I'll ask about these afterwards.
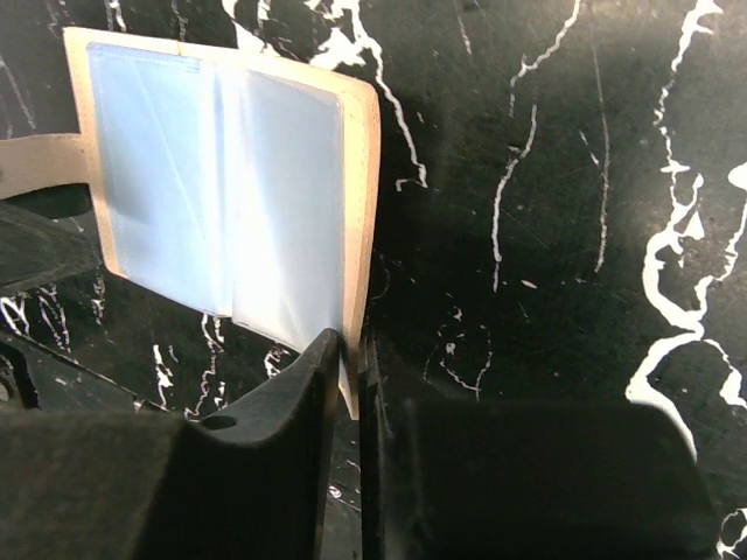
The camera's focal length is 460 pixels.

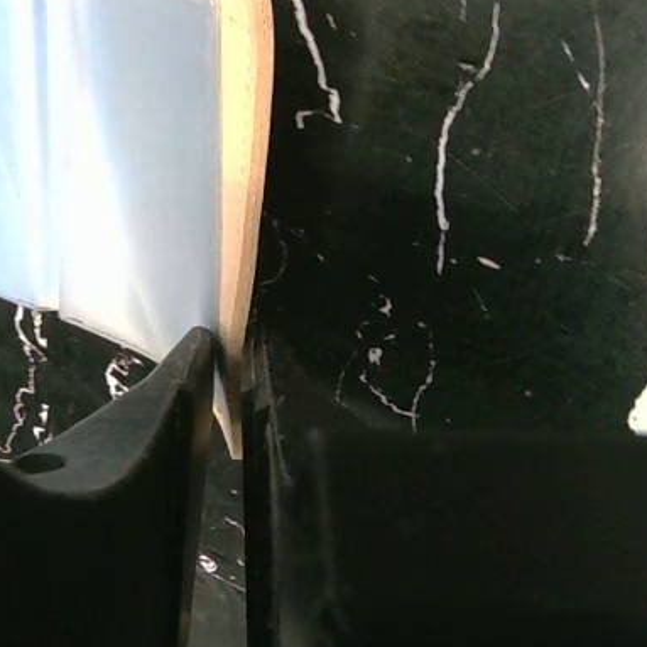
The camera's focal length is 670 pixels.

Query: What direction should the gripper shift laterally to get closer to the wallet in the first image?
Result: Left
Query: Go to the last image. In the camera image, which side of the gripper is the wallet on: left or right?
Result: Left
